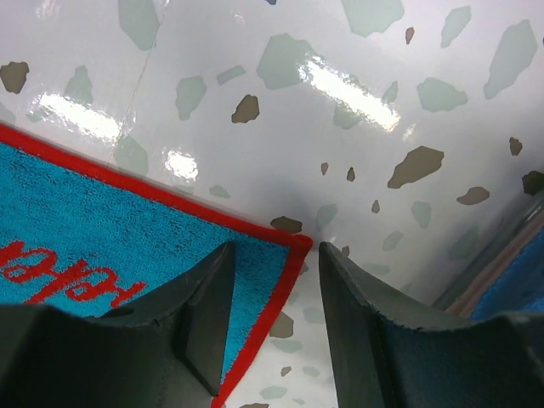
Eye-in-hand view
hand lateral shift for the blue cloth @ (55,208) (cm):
left by 9.1
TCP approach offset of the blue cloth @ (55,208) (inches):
0.2
